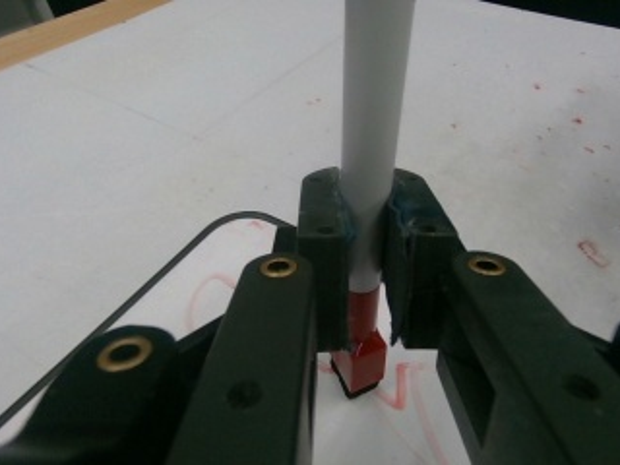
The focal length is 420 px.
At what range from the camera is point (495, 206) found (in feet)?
0.61

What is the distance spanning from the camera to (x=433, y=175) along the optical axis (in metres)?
0.20

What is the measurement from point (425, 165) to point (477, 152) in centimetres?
3.1

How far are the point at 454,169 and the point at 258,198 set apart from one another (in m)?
0.10

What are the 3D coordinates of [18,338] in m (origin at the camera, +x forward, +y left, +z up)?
(0.150, 0.100, -0.036)

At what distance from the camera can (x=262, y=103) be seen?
24.9cm

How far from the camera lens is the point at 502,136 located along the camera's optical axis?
0.22 metres

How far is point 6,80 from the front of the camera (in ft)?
0.89

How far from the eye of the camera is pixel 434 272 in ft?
0.21

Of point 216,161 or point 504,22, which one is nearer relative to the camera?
point 216,161

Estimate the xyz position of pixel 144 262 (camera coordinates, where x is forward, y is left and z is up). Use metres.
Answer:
(0.170, 0.065, -0.012)

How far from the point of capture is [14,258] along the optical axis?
17.4cm

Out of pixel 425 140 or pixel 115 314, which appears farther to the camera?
pixel 425 140

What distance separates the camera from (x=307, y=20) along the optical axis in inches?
13.06

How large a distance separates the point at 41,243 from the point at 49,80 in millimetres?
144

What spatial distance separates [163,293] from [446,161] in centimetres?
14.6

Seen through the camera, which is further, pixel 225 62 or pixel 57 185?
pixel 225 62

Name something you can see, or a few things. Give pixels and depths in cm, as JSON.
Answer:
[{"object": "white marker", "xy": [371, 146], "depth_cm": 7.0}]
